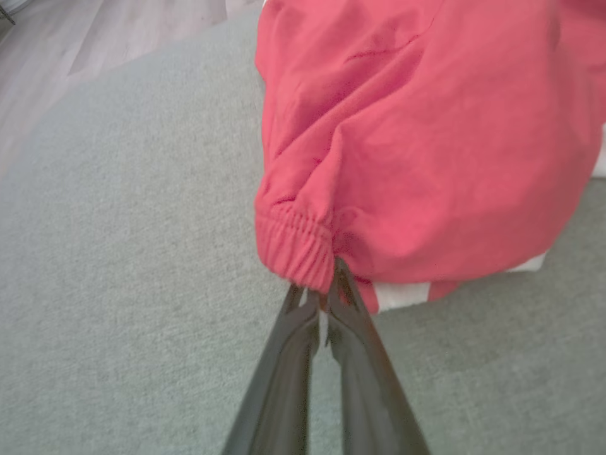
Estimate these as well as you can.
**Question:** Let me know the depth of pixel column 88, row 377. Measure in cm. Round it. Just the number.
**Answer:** 15

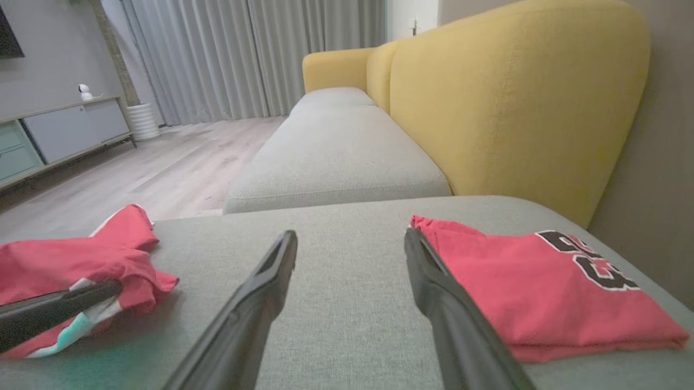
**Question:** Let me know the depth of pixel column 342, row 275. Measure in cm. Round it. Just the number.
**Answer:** 29

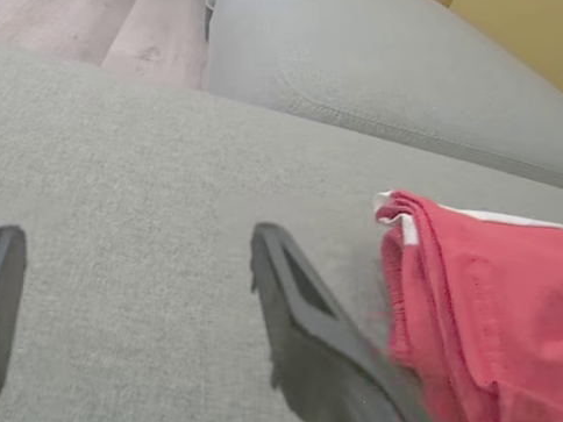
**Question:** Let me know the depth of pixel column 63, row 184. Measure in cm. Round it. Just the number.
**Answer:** 29

